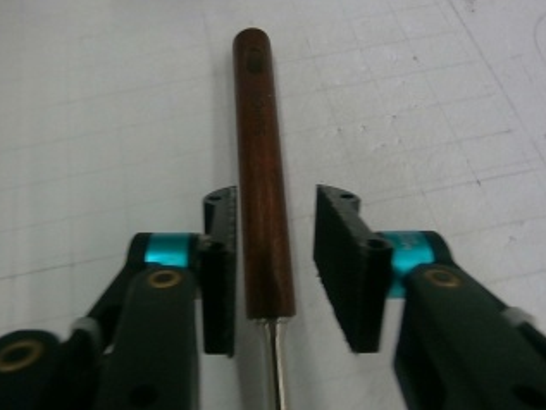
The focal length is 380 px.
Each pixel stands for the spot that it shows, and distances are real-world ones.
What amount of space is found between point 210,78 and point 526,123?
0.462 ft

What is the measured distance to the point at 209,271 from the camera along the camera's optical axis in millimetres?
71

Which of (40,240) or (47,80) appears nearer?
(40,240)

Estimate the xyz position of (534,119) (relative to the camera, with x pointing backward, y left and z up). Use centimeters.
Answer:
(-17.3, -11.3, 3.7)

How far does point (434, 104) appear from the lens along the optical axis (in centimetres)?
17.4

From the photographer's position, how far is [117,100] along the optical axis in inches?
6.64

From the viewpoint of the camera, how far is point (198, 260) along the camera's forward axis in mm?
72

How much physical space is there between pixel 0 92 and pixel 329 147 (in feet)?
0.518

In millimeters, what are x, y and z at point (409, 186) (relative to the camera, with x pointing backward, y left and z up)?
(-158, -55, 7)

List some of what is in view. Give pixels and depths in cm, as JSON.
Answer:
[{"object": "thin shaft", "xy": [274, 364], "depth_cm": 12.3}, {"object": "handle", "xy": [262, 161], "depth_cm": 14.2}]

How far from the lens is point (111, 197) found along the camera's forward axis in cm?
15.1

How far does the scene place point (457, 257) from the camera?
0.147m

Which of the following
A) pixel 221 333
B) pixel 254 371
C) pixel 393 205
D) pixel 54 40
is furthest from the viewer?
pixel 54 40

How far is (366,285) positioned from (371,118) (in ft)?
0.362

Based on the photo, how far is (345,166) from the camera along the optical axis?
0.525 ft

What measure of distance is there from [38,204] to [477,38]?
217 millimetres

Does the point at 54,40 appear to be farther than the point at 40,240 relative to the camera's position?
Yes

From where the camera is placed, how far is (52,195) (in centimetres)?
15.0
